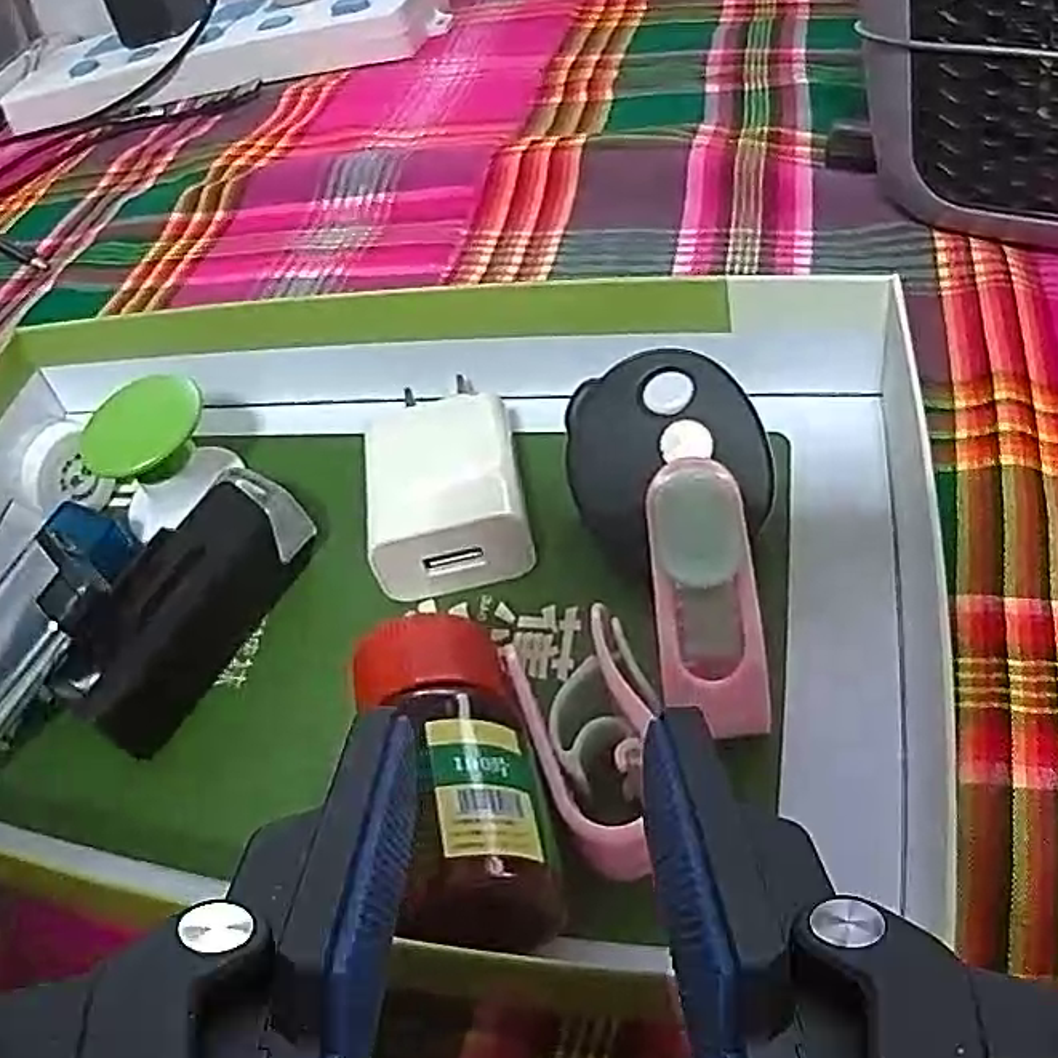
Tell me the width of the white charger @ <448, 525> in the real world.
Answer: 3 cm
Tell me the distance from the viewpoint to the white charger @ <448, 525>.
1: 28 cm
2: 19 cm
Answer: 2: 19 cm
